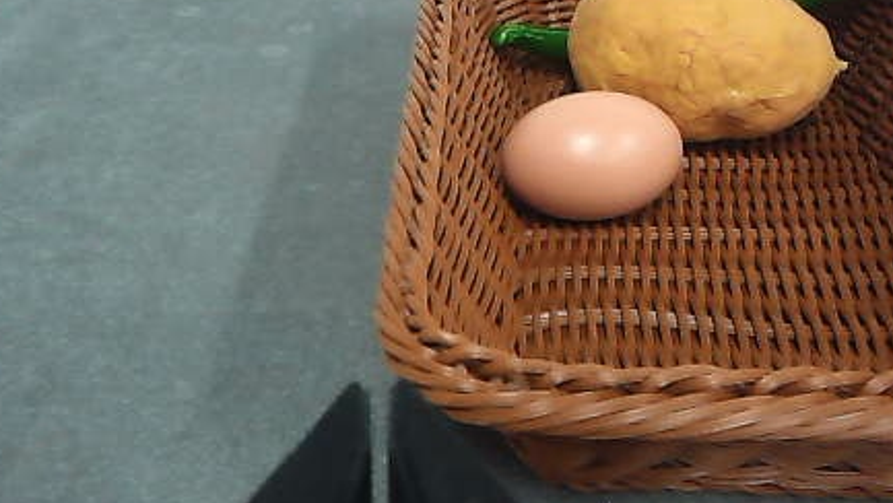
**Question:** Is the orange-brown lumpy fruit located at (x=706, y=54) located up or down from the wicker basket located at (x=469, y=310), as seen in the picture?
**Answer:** up

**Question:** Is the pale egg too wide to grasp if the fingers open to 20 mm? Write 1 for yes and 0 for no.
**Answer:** 1

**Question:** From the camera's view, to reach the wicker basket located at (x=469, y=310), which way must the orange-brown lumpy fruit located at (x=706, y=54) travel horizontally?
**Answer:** left

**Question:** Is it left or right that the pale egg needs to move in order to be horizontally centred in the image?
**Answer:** left

